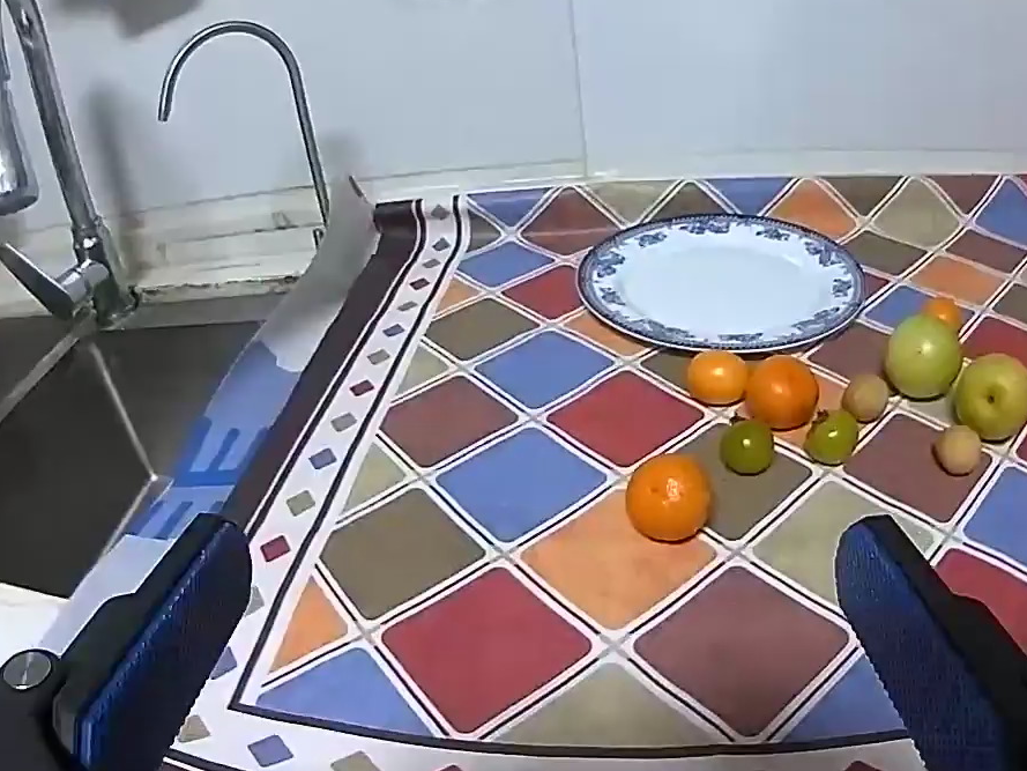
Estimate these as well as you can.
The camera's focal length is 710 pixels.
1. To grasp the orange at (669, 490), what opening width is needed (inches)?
~1.5 in
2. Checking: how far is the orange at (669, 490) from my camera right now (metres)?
~0.313 m
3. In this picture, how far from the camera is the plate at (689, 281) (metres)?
~0.541 m
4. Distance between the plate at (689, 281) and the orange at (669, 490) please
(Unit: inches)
~10.2 in
